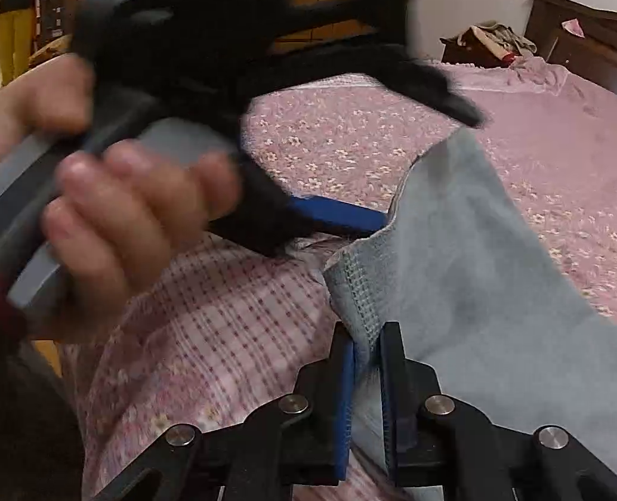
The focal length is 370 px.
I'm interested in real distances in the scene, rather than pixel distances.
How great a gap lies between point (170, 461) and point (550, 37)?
6.943 feet

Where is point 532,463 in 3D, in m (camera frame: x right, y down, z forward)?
(0.045, 0.046, 0.058)

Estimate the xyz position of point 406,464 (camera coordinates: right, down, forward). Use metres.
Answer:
(0.018, 0.044, 0.064)

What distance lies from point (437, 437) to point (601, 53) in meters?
2.025

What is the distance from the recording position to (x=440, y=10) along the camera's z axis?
181.4cm

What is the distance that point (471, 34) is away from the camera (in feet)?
4.579

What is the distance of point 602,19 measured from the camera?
1.112 m

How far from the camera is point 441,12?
181.5 centimetres

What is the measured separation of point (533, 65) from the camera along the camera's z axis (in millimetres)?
1211

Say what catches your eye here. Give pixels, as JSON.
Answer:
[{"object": "pants", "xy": [496, 292]}]

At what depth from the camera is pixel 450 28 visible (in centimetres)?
181.4

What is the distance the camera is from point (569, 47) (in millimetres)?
1295

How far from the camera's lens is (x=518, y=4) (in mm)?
1453
